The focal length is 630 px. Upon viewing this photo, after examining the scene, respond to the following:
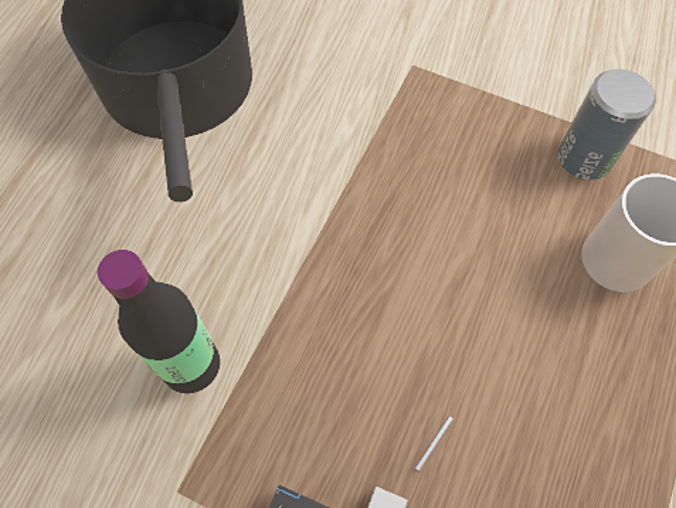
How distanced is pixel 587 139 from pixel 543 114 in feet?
0.372

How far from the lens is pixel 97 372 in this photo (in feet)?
2.090

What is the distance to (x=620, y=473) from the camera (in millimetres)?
592

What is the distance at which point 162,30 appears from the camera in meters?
0.836

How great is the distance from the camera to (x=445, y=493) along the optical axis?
585 millimetres

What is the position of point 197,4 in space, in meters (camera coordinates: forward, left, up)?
(0.816, 0.182, 0.323)

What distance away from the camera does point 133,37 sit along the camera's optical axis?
830mm

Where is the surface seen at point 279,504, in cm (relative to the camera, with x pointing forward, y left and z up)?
(55.2, 5.1, -21.9)

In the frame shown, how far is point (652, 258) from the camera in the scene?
1.969ft

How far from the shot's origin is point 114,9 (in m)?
0.785

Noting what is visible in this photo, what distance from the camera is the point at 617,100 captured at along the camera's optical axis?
63.5cm

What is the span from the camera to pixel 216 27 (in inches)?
33.01

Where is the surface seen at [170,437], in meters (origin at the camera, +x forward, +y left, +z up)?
(0.609, 0.161, -0.177)
